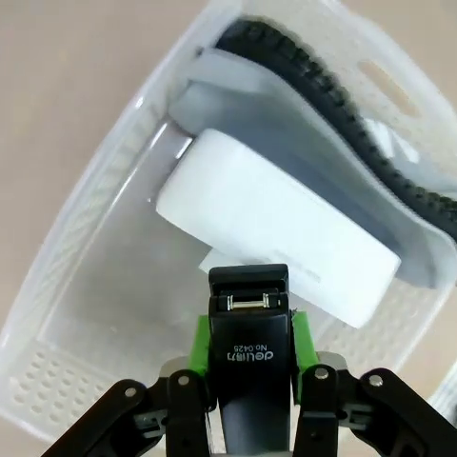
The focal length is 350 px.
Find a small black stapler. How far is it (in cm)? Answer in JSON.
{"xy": [248, 353], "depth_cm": 11.4}
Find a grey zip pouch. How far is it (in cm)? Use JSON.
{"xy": [341, 182], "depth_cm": 15.7}
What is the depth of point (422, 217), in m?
0.141
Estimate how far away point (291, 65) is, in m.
0.122
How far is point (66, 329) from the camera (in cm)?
21.9
